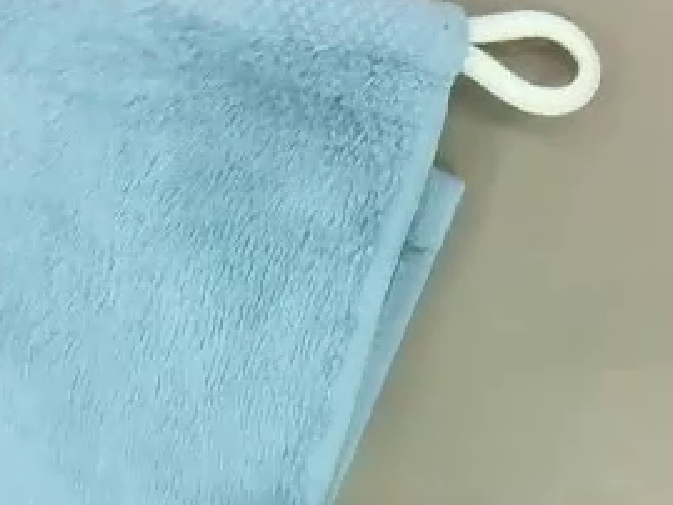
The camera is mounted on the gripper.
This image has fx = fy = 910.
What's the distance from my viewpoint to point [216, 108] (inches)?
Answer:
Estimated at 7.6 inches.
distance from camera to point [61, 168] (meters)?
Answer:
About 0.195 meters.
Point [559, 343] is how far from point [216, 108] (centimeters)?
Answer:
That's roughly 9.6 centimeters.
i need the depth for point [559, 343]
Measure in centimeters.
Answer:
About 21.1 centimeters from the camera.
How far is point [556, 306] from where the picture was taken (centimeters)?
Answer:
Roughly 20.8 centimeters from the viewpoint.
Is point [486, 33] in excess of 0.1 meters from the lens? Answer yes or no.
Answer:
yes
